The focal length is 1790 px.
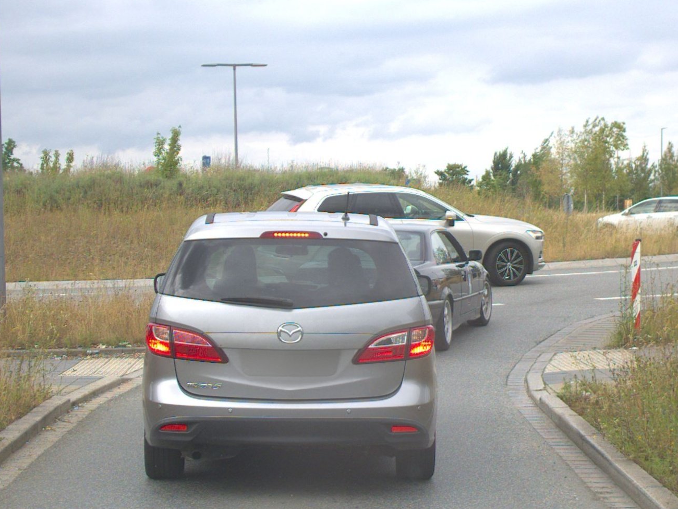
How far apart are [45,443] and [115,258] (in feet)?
67.3

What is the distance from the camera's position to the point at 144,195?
125ft

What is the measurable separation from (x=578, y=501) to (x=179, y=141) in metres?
32.1

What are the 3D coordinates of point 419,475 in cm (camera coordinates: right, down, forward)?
(45, 123, 1004)

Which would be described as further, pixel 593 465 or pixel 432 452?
pixel 593 465

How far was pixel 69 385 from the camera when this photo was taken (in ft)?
51.9

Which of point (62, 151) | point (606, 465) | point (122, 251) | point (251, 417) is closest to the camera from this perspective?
point (251, 417)

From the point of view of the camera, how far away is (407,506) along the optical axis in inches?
392

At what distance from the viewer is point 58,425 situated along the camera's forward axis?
12.9 meters

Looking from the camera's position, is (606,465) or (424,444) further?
(606,465)

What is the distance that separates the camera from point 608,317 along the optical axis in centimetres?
2310

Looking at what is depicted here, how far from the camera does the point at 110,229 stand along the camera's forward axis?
116 feet

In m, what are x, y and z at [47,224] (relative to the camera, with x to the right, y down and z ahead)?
(-5.79, -0.60, 35.50)

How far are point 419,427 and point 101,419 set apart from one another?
15.1ft

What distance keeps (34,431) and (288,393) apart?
9.67 feet

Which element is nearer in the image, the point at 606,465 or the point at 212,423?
the point at 212,423

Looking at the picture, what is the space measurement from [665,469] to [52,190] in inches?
1178

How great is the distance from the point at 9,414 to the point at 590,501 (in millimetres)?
4262

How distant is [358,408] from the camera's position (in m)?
9.90

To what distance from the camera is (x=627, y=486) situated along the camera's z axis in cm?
1058

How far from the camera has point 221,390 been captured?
991 cm

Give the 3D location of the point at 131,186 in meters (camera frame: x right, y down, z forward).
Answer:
(-4.43, -1.45, 38.20)

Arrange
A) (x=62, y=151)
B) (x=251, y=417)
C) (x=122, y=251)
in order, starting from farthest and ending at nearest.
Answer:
(x=62, y=151) > (x=122, y=251) > (x=251, y=417)
